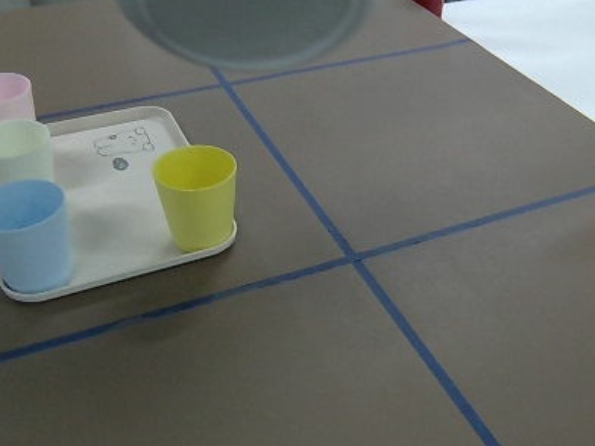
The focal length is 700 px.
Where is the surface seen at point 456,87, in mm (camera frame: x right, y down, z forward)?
(220, -188, 969)

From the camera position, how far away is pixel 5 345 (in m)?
0.595

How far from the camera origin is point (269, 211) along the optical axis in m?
0.740

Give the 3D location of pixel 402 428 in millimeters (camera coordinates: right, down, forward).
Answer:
(79, 154, 519)

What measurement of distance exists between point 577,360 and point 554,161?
0.315 metres

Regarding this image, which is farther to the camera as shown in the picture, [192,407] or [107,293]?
[107,293]

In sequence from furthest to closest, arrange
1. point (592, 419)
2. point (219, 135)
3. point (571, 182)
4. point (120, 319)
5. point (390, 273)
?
point (219, 135) → point (571, 182) → point (390, 273) → point (120, 319) → point (592, 419)

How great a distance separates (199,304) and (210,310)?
1.2 centimetres

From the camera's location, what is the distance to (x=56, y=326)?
0.610m

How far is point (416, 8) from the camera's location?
120.6 cm

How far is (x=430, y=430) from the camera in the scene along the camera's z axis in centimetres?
51.7

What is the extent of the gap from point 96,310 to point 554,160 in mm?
537

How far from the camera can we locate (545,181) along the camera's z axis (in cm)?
78.1

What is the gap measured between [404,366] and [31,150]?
405 mm

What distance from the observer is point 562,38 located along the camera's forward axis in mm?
1355

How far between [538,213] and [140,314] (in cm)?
41.7

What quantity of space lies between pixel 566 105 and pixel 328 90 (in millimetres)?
319

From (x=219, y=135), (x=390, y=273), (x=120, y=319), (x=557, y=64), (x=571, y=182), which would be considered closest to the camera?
(x=120, y=319)

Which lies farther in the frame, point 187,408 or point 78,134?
point 78,134

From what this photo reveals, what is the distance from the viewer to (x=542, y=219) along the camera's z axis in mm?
724

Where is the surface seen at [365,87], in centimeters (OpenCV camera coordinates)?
(9.4, -18.8, 97.1)

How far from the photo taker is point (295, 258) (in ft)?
2.224

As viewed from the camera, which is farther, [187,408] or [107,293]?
[107,293]
